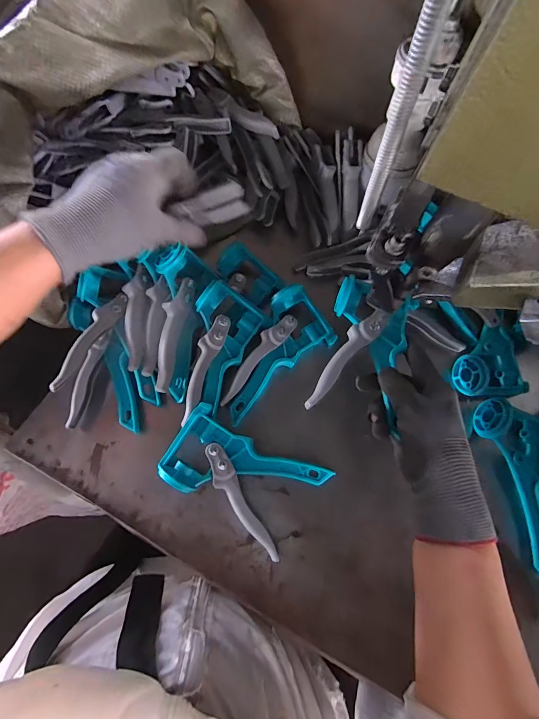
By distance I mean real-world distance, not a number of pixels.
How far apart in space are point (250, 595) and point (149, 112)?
0.584 metres

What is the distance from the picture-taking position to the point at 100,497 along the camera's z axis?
366 millimetres

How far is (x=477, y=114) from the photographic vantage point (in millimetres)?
136

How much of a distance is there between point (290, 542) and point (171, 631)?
13.0 centimetres

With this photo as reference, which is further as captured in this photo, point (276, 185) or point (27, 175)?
point (276, 185)

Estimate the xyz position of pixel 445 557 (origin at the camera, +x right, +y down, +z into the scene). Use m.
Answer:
(0.133, 0.149, 0.258)

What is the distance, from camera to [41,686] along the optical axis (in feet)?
0.652

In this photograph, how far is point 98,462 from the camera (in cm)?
37.9

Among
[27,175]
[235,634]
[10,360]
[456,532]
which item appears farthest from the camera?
[10,360]

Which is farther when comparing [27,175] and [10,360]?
[10,360]

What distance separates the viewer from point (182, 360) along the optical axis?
38.9 centimetres

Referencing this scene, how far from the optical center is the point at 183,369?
39.1cm

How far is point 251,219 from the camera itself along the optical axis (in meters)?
0.472

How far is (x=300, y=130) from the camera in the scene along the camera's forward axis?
0.460m

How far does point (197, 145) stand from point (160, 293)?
0.724ft

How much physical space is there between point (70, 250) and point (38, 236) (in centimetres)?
2.0

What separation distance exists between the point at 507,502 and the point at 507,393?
0.395 feet

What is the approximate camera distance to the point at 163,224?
0.977 feet

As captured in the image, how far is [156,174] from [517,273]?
0.270 m

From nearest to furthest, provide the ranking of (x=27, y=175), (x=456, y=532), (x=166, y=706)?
1. (x=166, y=706)
2. (x=456, y=532)
3. (x=27, y=175)

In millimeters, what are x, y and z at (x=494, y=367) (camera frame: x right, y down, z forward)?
(264, 9, 402)

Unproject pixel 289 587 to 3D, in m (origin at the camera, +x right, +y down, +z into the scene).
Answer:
(0.020, 0.227, 0.341)
